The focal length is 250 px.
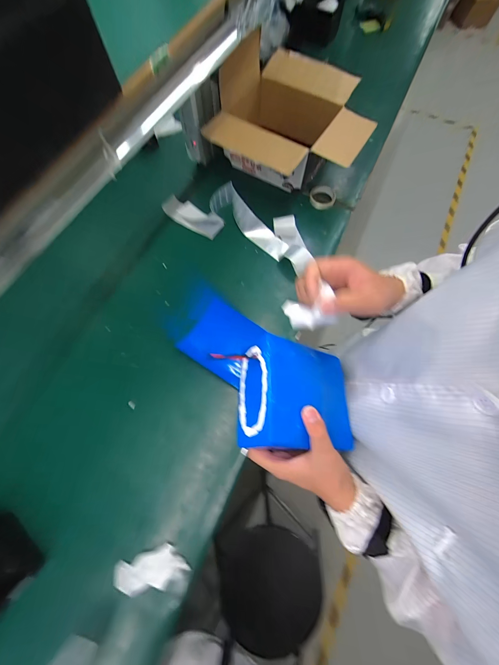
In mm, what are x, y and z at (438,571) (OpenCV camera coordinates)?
(172, 218, 232)

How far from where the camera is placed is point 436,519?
24.8cm

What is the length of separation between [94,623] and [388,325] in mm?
881

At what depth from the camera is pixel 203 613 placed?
3.350ft

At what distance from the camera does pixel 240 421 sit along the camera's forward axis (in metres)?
0.333

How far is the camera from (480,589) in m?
0.203

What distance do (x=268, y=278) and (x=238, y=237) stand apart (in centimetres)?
17.6

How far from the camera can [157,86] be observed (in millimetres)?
520

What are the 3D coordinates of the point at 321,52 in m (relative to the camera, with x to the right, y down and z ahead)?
(0.324, -1.255, 1.143)

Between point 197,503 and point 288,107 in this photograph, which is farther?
point 288,107

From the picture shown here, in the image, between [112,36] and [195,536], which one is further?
[112,36]

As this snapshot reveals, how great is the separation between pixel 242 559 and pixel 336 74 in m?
1.723

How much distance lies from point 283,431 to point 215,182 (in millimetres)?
1069

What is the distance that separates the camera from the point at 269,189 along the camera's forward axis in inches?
37.76

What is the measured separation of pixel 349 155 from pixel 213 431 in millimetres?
898

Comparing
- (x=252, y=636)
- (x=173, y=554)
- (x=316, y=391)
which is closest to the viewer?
(x=316, y=391)

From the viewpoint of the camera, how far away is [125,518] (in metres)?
0.596

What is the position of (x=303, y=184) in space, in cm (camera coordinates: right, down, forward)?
(18.7, -51.7, 88.9)

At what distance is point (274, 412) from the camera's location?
30.2 centimetres

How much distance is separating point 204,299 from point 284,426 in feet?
1.761

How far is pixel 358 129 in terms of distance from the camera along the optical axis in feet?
2.566

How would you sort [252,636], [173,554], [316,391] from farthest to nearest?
[252,636] → [173,554] → [316,391]

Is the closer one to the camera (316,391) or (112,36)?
(316,391)
